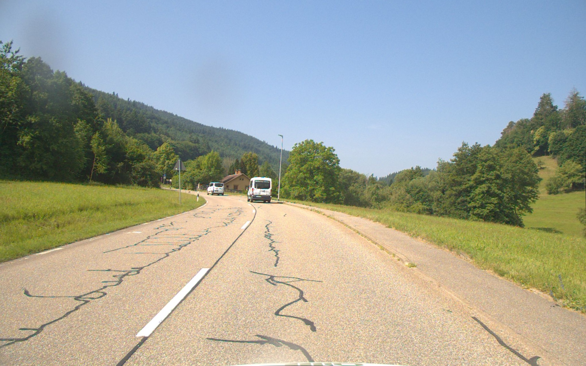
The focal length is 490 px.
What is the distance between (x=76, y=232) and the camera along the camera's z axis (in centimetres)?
1388

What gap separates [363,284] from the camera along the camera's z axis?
764cm

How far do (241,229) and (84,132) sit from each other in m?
65.4

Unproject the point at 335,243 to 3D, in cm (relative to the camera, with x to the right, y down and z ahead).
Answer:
(98, 159, 1285)

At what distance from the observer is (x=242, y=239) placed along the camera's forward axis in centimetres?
1364

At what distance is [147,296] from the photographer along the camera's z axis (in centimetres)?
661

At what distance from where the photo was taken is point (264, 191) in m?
48.4

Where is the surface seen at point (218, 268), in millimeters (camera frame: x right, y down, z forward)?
(-1439, 1519, 8906)

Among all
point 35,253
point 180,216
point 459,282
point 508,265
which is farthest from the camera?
point 180,216

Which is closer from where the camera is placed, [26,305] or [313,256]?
[26,305]

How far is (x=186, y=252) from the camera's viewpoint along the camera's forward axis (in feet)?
35.8

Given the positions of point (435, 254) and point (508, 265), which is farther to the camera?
point (435, 254)

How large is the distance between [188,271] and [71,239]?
5295 millimetres

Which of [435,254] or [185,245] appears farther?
[185,245]

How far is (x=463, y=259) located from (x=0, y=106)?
62852 mm

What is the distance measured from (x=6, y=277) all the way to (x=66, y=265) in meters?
1.31

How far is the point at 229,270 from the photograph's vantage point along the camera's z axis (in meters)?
8.72

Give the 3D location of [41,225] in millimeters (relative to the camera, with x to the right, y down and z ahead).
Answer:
(-7100, 1207, 13677)

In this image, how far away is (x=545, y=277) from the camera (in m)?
7.89

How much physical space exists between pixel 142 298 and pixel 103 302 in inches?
19.6

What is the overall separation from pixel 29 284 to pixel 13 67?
63.0 meters

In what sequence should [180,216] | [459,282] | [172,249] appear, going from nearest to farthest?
[459,282]
[172,249]
[180,216]

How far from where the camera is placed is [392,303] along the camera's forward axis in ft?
21.3
